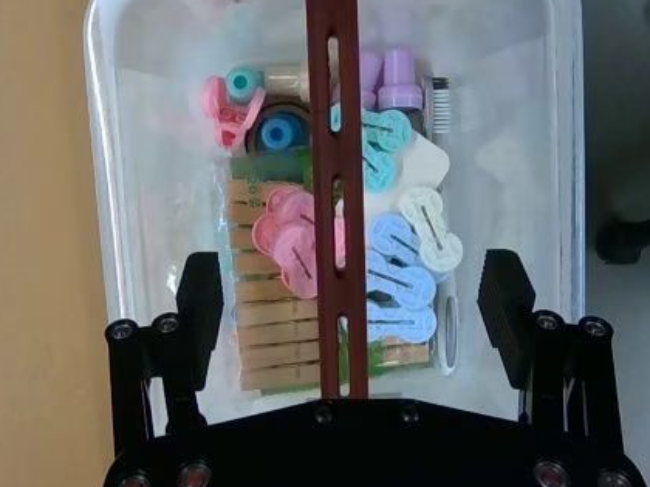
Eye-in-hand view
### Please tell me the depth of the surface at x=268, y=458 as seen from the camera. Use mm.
Estimated at 115 millimetres.

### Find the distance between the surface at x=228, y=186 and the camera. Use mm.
The camera is 362 millimetres from the surface at x=228, y=186.

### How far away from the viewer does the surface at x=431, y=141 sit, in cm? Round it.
I'd estimate 38 centimetres.

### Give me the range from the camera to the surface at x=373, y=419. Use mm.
Its depth is about 122 millimetres.

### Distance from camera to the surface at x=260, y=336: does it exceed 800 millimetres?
no

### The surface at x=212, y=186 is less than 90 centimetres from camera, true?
yes

